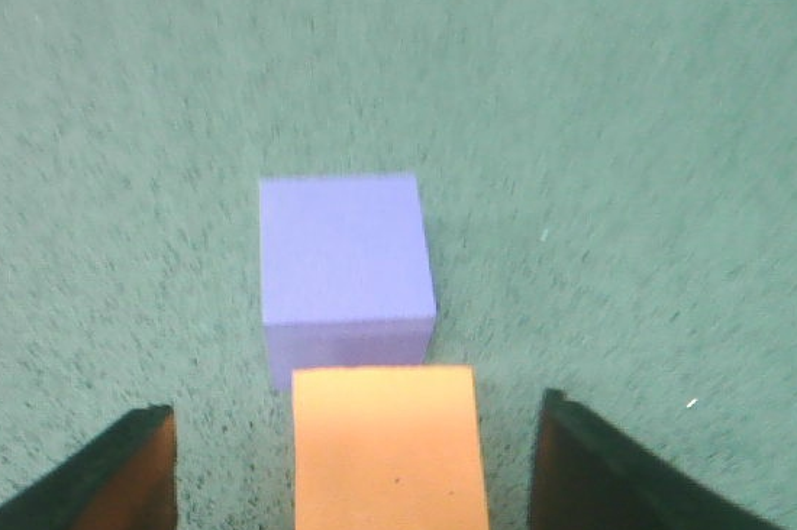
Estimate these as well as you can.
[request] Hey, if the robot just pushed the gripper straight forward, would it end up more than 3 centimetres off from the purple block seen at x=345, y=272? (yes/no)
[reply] No.
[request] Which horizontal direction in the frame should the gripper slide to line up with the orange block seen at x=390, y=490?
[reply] Right.
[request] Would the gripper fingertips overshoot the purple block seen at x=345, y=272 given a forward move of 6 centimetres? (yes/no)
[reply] No.
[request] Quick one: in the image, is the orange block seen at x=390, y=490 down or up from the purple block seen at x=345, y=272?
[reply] Down.
